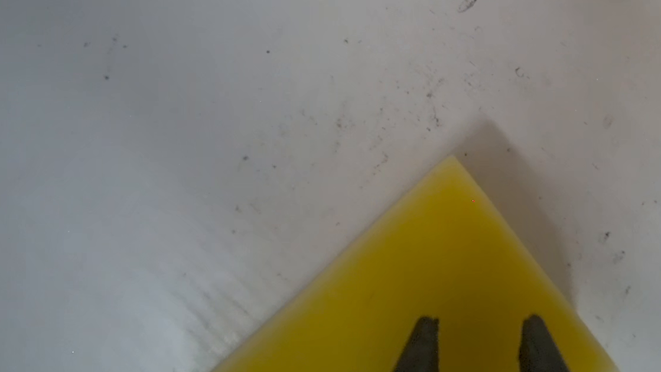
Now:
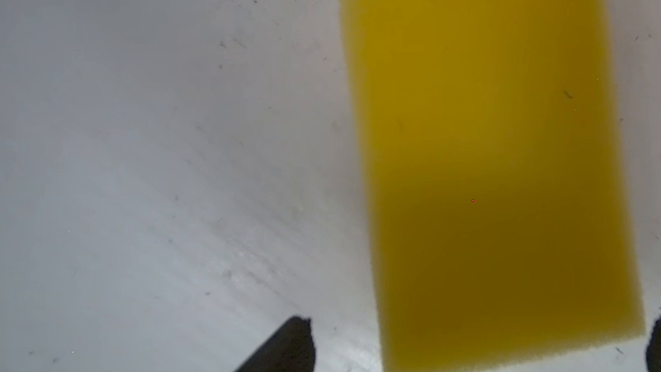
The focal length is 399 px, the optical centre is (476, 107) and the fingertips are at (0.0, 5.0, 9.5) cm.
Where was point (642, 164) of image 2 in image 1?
[651, 334]
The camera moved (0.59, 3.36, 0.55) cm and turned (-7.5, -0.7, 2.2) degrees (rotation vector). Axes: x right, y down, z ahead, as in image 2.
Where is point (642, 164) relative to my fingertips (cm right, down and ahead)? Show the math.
In image 1: (651, 334)
Lens distortion: small, but non-square pixels can throw off triangulation
Depth: about 13.9 cm
Right of the camera = (x - centre x) * depth / focal length = (642 - 476) * 13.9 / 399 = 5.8 cm
Down from the camera = (y - centre y) * depth / focal length = (164 - 107) * 13.9 / 399 = 2.0 cm
From the fingertips = (right, down, depth) - fingertips = (5.8, 2.0, 13.9) - (0.0, 5.0, 9.5) = (5.8, -3.0, 4.4) cm
Between the fingers? no
